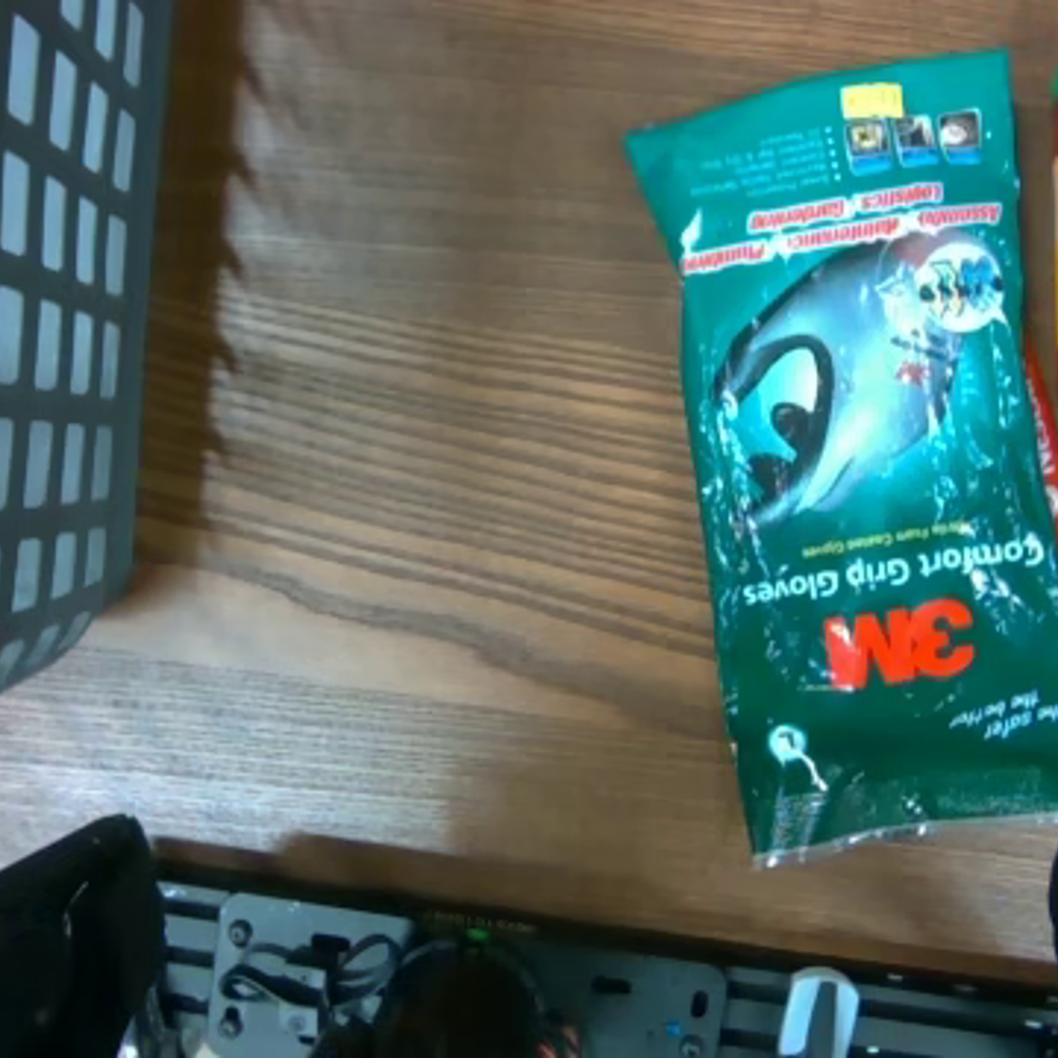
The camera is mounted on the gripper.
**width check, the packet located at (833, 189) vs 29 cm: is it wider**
No.

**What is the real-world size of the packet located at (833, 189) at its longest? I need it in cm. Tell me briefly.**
I make the packet located at (833, 189) about 28.3 cm.

